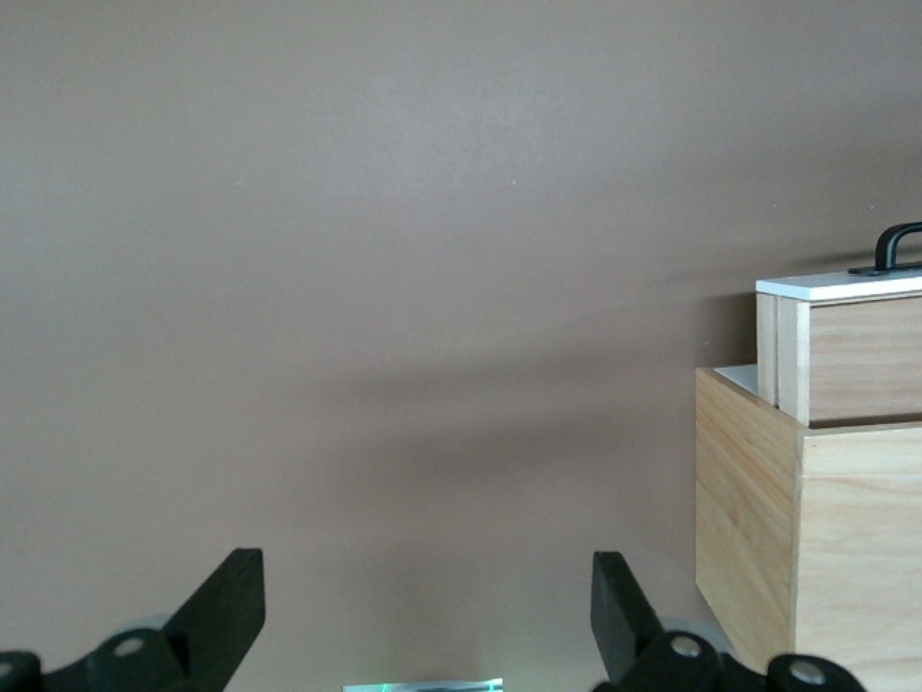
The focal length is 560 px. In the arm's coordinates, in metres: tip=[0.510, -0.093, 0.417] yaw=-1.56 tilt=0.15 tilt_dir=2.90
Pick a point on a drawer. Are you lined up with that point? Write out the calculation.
Drawer: at (862, 353)
Going straight down, the gripper lands at: (470, 316)
Error right in the image: about 0.320 m
Error up in the image: about -0.014 m
Image right, in the arm's axes = (cos(yaw), sin(yaw)) = (cos(-1.56), sin(-1.56)) = (0.011, -1.000)
Image up, in the arm's axes = (-sin(yaw), cos(yaw)) = (1.000, 0.011)
Move = error right * image right + error up * image up = 0.320 * (0.011, -1.000) + (-0.014) * (1.000, 0.011) = (-0.010, -0.320) m
Target = tip + move = (0.510, -0.093) + (-0.010, -0.320) = (0.500, -0.413) m
Length of the move = sqrt((-0.010)^2 + (-0.320)^2) = 0.320 m
Lined up (within 0.02 m)? 0.320 >= 0.02, so no
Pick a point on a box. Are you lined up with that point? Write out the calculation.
Box: at (806, 535)
Going straight down, the gripper lands at: (470, 316)
Error right in the image: about 0.243 m
Error up in the image: about -0.126 m
Image right, in the arm's axes = (cos(yaw), sin(yaw)) = (cos(-1.56), sin(-1.56)) = (0.011, -1.000)
Image up, in the arm's axes = (-sin(yaw), cos(yaw)) = (1.000, 0.011)
Move = error right * image right + error up * image up = 0.243 * (0.011, -1.000) + (-0.126) * (1.000, 0.011) = (-0.123, -0.244) m
Target = tip + move = (0.510, -0.093) + (-0.123, -0.244) = (0.387, -0.337) m
Length of the move = sqrt((-0.123)^2 + (-0.244)^2) = 0.273 m
Lined up (within 0.02 m)? 0.273 >= 0.02, so no
